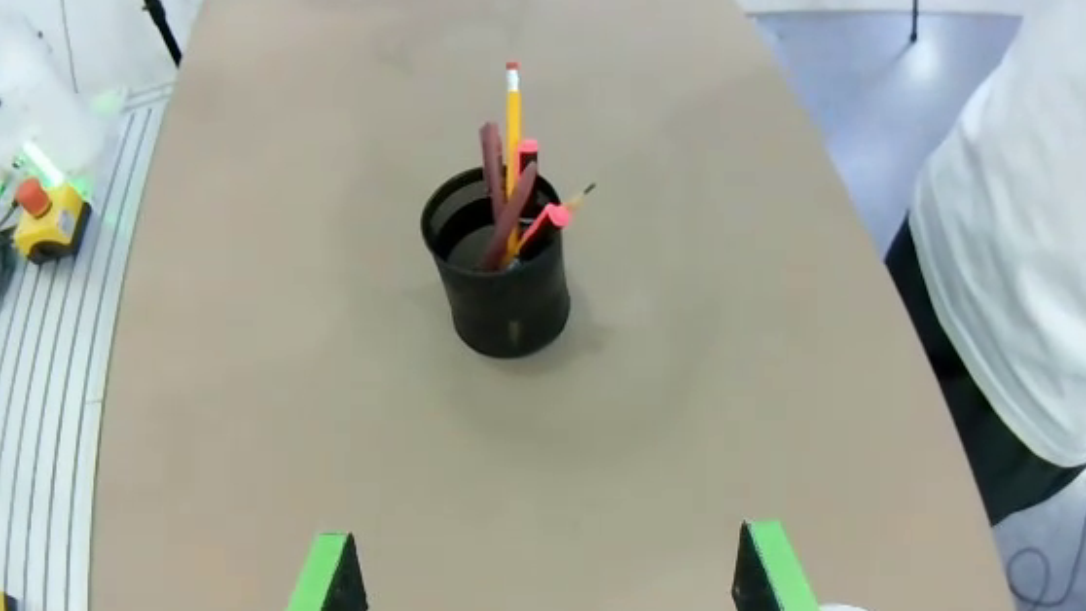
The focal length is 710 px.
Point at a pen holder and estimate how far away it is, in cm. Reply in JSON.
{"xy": [508, 312], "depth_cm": 42.6}
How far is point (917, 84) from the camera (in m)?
1.923
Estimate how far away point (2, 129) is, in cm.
70.6
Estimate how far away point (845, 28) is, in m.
2.065
